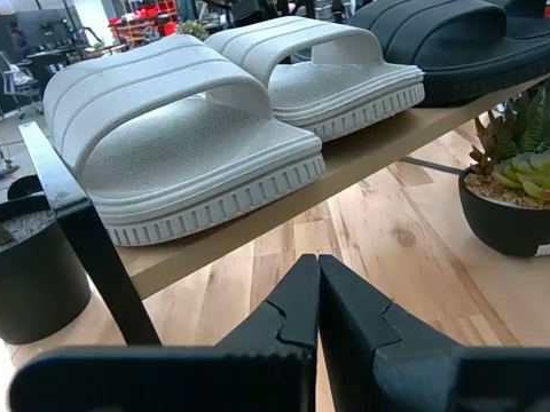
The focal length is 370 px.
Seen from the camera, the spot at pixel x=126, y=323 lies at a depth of 5.3 inches.
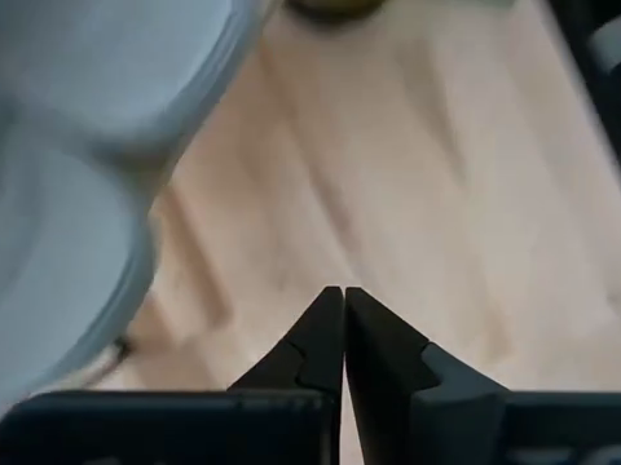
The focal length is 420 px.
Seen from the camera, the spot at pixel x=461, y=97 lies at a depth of 12.6 inches.
